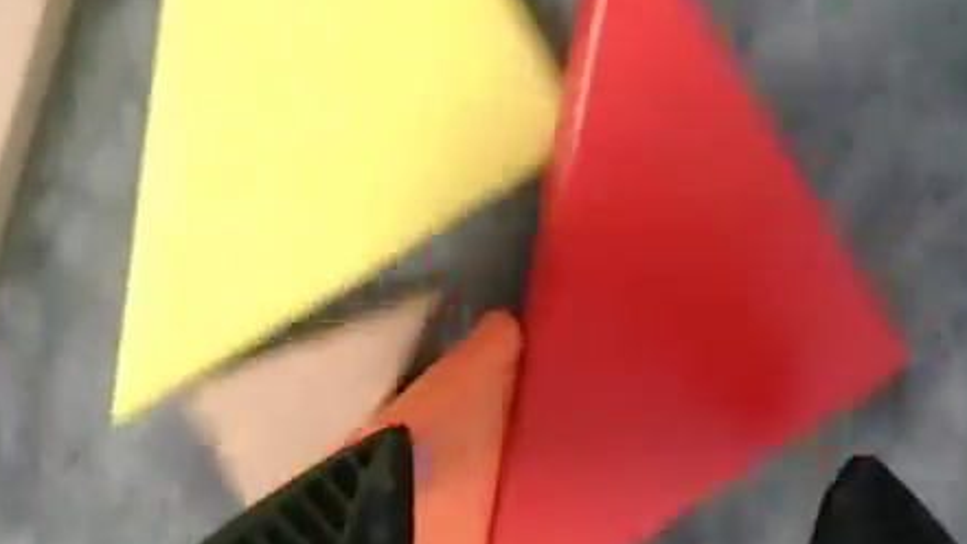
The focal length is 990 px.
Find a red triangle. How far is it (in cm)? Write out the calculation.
Position in the image: (687, 308)
Opposite edges: (533, 259), (884, 312)
Size in the image = sqrt((884 - 533)^2 + (312 - 259)^2) = 355 px
Physical size: about 4.5 cm
Distance = focal length * physical size / size in the image = 990 * 4.5 / 355 = 12.5 cm
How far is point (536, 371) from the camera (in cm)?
12.1
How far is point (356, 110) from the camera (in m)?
0.111
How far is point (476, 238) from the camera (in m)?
0.125
